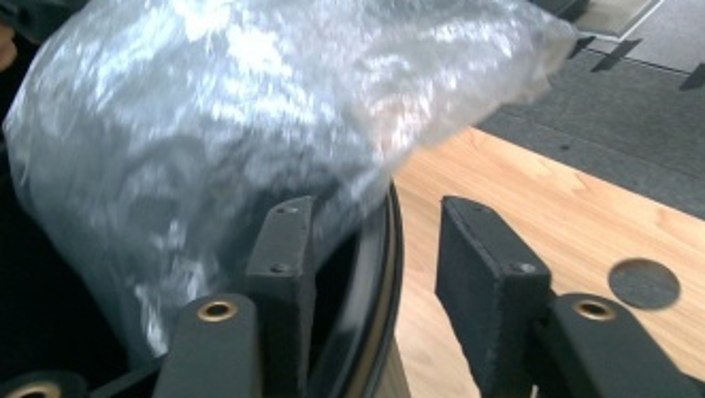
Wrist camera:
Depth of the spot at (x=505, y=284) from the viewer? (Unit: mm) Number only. 74
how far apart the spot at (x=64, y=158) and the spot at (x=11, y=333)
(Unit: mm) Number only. 157
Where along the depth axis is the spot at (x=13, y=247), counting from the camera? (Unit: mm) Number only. 251
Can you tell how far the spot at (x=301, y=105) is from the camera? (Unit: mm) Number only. 144
